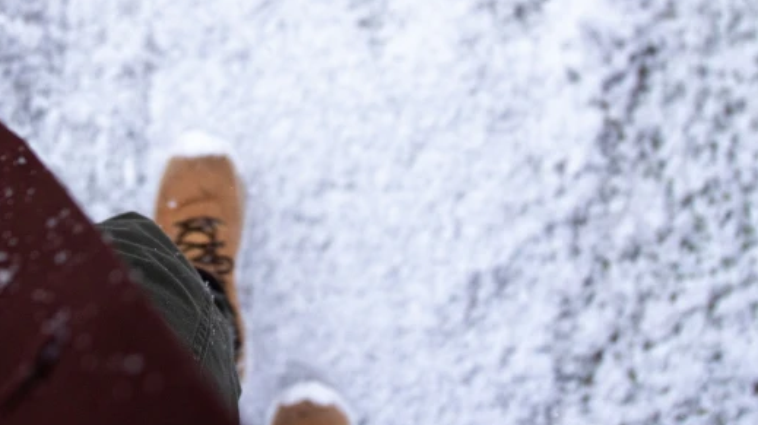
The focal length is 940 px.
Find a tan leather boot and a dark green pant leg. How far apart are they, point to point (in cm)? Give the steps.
Tan leather boot: at (206, 215), depth ~ 108.1 cm
Dark green pant leg: at (180, 298), depth ~ 85.5 cm
Offset in the image plane ~ 4.6 cm
Depth offset = 108.1 - 85.5 = 22.6 cm
Distance = sqrt(offset in the image plane**2 + depth offset**2) = sqrt(4.6**2 + 22.6**2) = 23.1 cm
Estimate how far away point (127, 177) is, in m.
1.115
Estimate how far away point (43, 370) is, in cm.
60.5
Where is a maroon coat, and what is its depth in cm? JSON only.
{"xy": [0, 362], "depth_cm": 60.9}
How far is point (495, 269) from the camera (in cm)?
106.7
